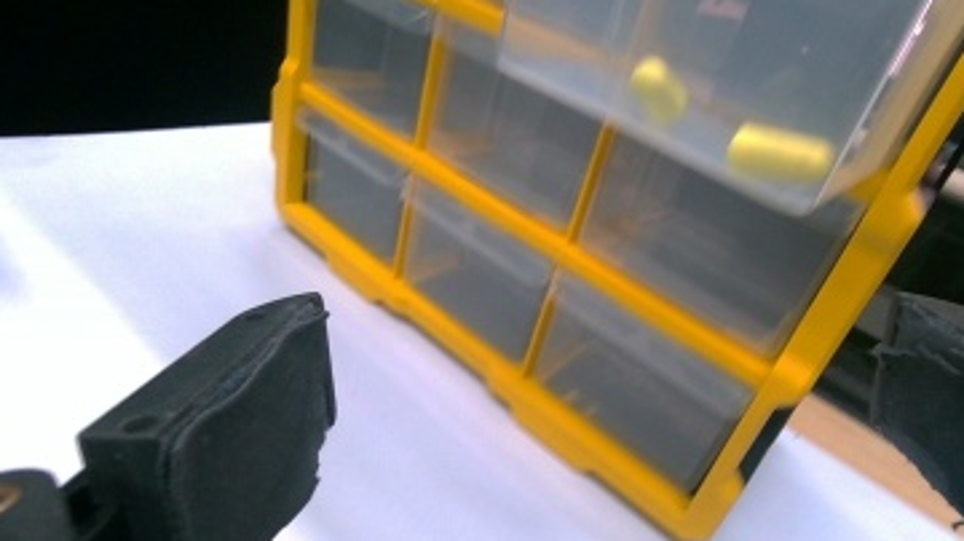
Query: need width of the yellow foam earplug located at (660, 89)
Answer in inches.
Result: 0.5 inches
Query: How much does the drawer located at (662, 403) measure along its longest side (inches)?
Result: 4.3 inches
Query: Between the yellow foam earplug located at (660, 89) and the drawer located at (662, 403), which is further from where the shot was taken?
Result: the drawer
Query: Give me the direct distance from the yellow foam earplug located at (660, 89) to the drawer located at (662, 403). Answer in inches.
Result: 7.3 inches
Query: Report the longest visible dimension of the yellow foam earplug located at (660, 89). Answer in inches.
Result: 0.8 inches
